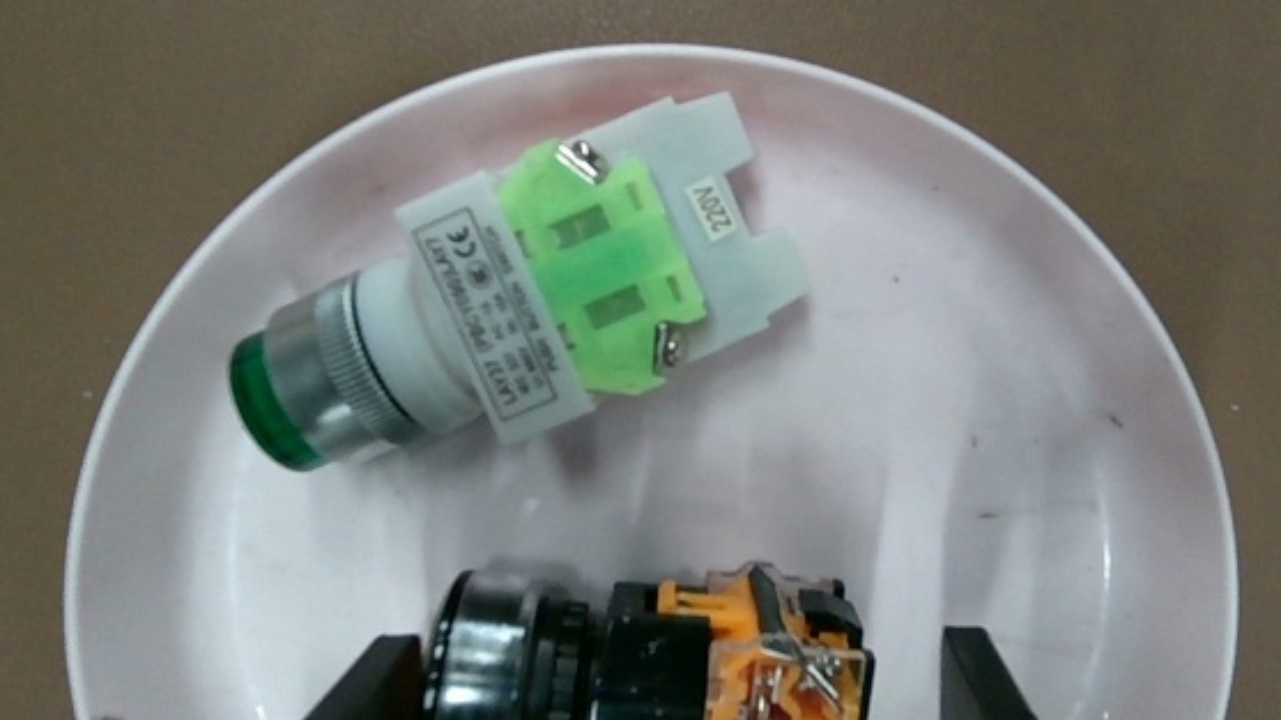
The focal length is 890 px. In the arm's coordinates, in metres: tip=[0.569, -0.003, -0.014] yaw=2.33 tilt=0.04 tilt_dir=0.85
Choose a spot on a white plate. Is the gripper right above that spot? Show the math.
White plate: pixel (969, 433)
Spot straight below the gripper: (687, 653)
Error right in the image ≈ 0.050 m
Error up in the image ≈ 0.042 m
Image right, in the arm's axes = (cos(yaw), sin(yaw)) = (cos(2.33), sin(2.33)) = (-0.688, 0.725)
Image up, in the arm's axes = (-sin(yaw), cos(yaw)) = (-0.725, -0.688)
Move = error right · image right + error up · image up = 0.050 · (-0.688, 0.725) + 0.042 · (-0.725, -0.688) = (-0.065, 0.007) m
Target = tip + move = (0.569, -0.003) + (-0.065, 0.007) = (0.504, 0.004) m
Length of the move = √((-0.065)² + 0.007²) = 0.065 m
Lined up (within 0.02 m)? 0.065 ≥ 0.02, so no
